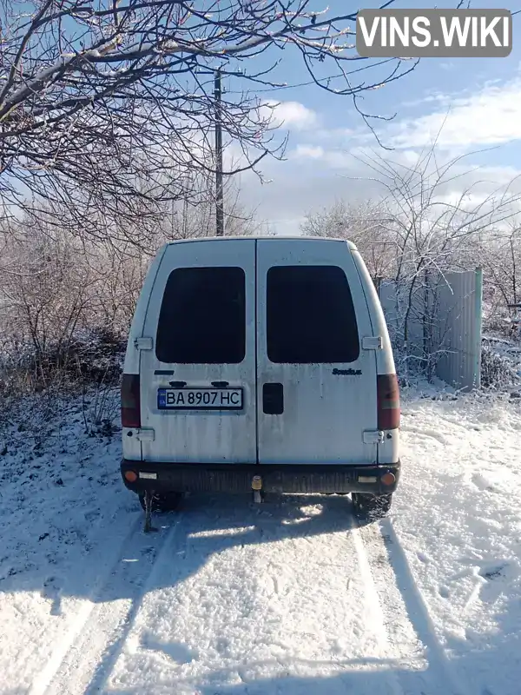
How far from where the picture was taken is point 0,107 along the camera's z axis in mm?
4309

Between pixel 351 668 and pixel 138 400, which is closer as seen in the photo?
pixel 351 668

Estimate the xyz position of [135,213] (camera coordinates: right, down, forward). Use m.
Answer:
(-1.42, -1.53, 5.59)

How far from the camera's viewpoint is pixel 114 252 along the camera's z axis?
6641mm

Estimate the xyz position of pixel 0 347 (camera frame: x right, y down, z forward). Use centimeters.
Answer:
(-466, 1, 880)

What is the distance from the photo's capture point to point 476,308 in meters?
7.84

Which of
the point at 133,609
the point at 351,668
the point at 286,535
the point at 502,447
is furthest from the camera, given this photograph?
the point at 502,447

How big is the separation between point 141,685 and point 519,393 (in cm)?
762

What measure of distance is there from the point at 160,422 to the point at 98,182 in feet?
9.85

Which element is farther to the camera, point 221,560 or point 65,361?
point 65,361

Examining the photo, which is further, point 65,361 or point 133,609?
point 65,361

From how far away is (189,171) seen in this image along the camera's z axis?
559 cm

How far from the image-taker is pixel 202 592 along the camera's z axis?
3.15 metres

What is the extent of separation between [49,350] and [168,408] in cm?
623

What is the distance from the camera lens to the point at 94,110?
15.7ft

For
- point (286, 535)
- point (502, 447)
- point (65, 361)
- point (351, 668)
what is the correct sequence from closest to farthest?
point (351, 668) → point (286, 535) → point (502, 447) → point (65, 361)

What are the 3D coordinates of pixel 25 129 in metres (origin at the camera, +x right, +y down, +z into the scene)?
(-2.11, -1.96, 4.41)

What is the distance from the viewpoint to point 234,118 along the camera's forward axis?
505 centimetres

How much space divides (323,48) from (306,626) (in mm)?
4259

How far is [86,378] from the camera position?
9.43 m

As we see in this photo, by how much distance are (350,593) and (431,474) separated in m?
2.27

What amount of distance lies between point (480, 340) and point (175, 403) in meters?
6.08

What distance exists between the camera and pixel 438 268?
8.86m
